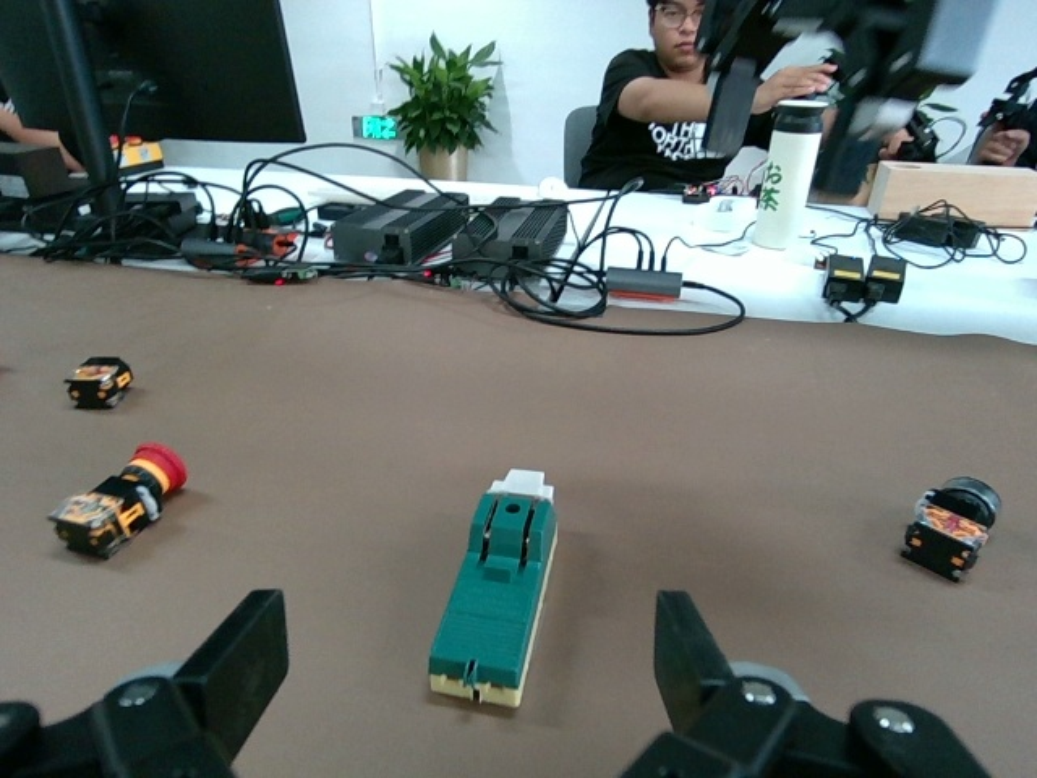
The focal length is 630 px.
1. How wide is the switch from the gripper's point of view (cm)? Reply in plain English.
Best guess: 4.7 cm.
